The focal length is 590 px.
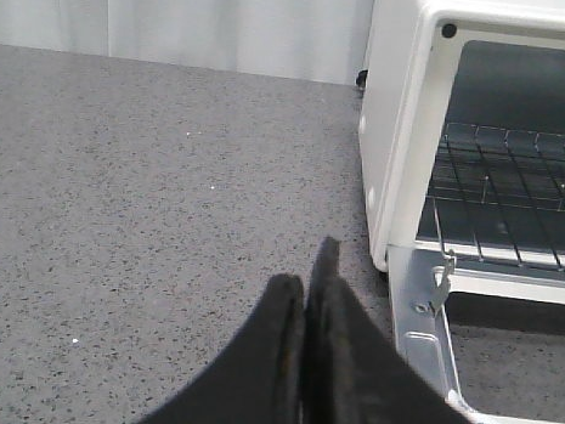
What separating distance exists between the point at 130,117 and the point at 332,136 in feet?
0.673

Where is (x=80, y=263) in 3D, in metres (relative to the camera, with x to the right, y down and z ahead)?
(-0.138, 0.035, 0.420)

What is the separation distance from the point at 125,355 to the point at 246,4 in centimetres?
46.9

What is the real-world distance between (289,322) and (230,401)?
0.094ft

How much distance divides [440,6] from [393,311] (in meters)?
0.172

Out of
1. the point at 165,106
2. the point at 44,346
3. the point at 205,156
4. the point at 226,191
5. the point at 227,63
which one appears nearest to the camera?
the point at 44,346

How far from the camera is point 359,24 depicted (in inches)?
27.28

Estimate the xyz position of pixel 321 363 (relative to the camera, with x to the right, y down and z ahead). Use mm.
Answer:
(6, 25, 99)

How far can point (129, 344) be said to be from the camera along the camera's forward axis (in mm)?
363

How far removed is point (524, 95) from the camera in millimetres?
509

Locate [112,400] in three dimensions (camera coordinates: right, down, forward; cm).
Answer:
(-9.0, 10.0, 33.0)

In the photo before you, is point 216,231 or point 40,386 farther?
point 216,231

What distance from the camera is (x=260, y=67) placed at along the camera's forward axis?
0.732m

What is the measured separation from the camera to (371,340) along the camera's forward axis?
93 millimetres

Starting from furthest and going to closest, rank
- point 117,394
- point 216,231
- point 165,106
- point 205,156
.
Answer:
1. point 165,106
2. point 205,156
3. point 216,231
4. point 117,394

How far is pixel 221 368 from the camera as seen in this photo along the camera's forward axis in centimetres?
8.3

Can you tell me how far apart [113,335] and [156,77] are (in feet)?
1.334

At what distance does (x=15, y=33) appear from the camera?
0.731 metres

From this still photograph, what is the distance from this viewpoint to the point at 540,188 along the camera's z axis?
0.495 m

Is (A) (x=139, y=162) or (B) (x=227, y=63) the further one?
(B) (x=227, y=63)

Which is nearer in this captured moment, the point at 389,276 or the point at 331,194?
the point at 389,276

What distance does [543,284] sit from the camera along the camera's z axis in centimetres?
37.4

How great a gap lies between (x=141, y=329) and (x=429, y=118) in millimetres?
214
